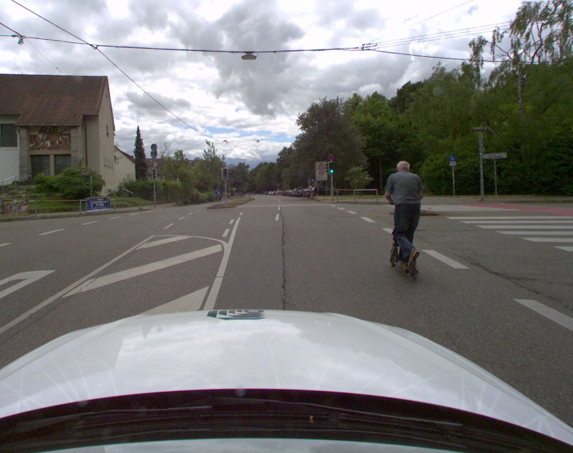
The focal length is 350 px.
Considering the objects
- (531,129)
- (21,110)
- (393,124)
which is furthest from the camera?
(393,124)

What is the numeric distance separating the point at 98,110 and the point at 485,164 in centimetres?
3317

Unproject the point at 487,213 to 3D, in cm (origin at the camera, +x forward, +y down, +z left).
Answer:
(1486, -63, -751)

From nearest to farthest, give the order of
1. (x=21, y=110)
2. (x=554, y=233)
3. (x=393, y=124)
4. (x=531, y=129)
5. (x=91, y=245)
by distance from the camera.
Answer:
(x=91, y=245) < (x=554, y=233) < (x=531, y=129) < (x=21, y=110) < (x=393, y=124)

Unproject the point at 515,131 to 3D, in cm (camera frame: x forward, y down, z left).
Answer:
(2576, -651, -1518)

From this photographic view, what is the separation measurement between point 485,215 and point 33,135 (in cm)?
3411

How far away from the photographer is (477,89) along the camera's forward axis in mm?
29939

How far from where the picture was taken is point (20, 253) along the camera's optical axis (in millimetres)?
7480

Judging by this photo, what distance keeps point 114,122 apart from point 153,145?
19.9 m

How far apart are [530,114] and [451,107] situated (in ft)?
14.5

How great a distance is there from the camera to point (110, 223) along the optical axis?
43.5 ft

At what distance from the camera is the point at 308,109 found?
1500 inches

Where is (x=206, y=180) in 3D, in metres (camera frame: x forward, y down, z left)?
(48.05, -6.49, 11.66)

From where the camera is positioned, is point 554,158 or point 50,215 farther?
point 554,158

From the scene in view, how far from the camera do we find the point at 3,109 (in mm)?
27630

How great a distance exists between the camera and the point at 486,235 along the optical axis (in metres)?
9.96

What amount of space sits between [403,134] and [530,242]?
3900 cm

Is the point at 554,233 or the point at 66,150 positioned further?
the point at 66,150

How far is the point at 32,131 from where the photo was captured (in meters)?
27.7

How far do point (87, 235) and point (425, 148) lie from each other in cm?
4447

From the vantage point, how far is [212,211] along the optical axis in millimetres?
19386

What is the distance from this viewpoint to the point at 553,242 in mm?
9154

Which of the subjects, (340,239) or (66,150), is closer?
(340,239)
